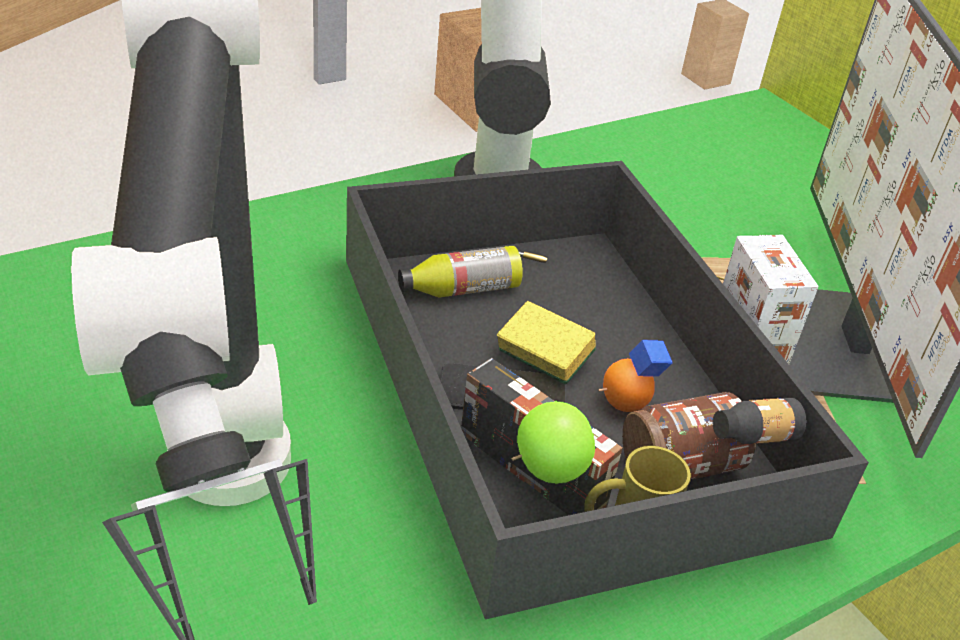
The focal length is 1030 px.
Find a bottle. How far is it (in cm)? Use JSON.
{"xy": [464, 272], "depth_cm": 135.0}
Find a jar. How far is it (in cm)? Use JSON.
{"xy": [688, 434], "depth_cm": 110.3}
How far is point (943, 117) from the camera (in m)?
1.135
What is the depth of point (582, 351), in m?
1.252
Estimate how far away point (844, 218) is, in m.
1.400
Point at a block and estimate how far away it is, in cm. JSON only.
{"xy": [650, 358], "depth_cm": 117.9}
